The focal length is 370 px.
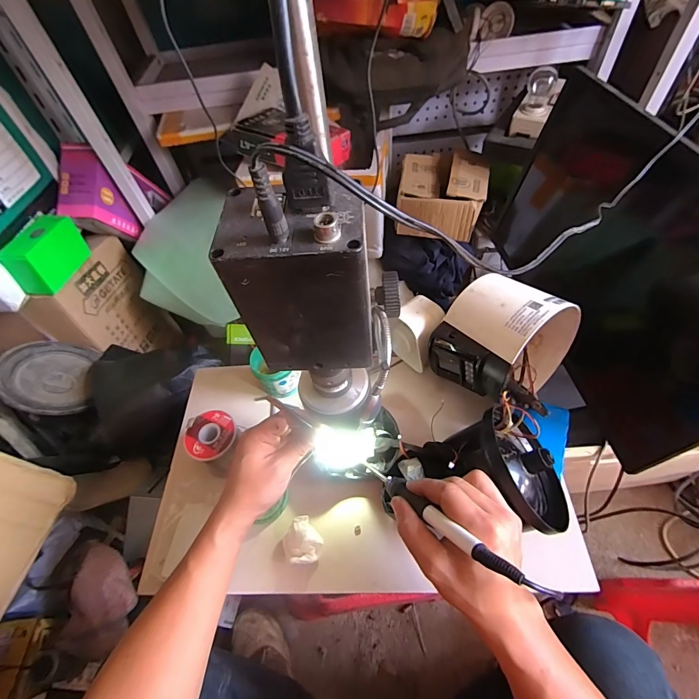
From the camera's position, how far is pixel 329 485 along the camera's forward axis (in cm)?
47.1

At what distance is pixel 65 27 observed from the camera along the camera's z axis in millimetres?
761

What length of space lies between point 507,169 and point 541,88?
0.170 meters

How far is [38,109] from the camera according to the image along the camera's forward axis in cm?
79.3

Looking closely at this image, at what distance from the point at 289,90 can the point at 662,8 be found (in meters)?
1.132

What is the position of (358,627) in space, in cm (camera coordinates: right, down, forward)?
(1.8, 56.4, 74.9)

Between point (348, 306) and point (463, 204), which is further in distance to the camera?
point (463, 204)

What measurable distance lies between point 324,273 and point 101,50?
106.5 centimetres

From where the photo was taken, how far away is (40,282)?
2.476 feet

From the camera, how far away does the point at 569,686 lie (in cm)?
27.9

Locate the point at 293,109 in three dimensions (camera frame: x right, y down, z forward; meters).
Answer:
(-0.020, -0.087, 0.134)

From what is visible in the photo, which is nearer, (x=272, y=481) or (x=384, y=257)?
(x=272, y=481)

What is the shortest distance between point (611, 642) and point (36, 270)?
40.93 inches

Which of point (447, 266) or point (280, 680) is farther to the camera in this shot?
point (447, 266)

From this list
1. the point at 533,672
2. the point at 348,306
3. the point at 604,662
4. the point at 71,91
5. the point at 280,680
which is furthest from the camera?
the point at 71,91

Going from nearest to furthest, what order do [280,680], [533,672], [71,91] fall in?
1. [533,672]
2. [280,680]
3. [71,91]

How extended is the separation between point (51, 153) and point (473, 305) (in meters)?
0.953

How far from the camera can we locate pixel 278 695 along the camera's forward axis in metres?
0.537

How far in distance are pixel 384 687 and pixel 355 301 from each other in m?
0.853

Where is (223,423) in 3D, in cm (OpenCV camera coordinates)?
(-15.6, 9.1, 45.4)

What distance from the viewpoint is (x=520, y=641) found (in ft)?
0.923

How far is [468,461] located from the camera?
430 mm

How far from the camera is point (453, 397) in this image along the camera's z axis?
1.684 feet
